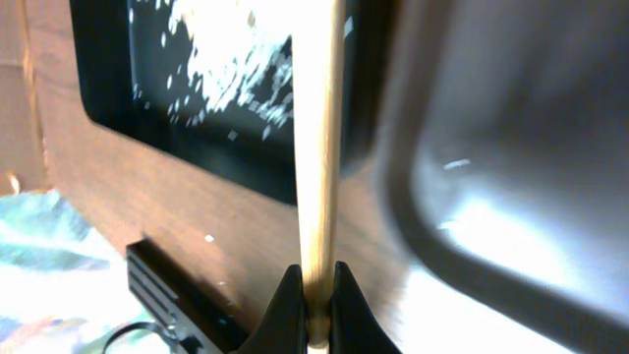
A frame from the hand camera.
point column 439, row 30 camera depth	13 centimeters
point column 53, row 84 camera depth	44 centimeters
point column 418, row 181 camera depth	14 centimeters
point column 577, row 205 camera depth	11 centimeters
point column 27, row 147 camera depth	52 centimeters
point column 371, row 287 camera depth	17 centimeters
